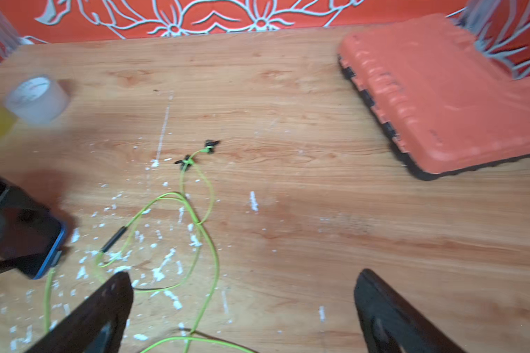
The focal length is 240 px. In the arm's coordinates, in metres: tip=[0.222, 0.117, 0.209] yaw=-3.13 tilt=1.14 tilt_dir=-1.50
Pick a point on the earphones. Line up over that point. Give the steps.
Earphones: at (196, 225)
Spot straight below the gripper: (271, 325)
Offset right in the image: about -0.095 m
Offset up in the image: about 0.104 m
Image right, in the arm's axes = (cos(yaw), sin(yaw)) = (cos(-3.13), sin(-3.13)) = (-1.000, -0.012)
Image up, in the arm's axes = (-sin(yaw), cos(yaw)) = (0.012, -1.000)
Move = offset right * image right + offset up * image up = -0.095 * (-1.000, -0.012) + 0.104 * (0.012, -1.000) = (0.096, -0.103) m
Goal = tip + move = (0.222, 0.117) + (0.096, -0.103) = (0.318, 0.014) m
Distance to move = sqrt(0.096^2 + (-0.103)^2) = 0.141 m
Lined up before the move (within 0.02 m)? 0.141 >= 0.02, so no
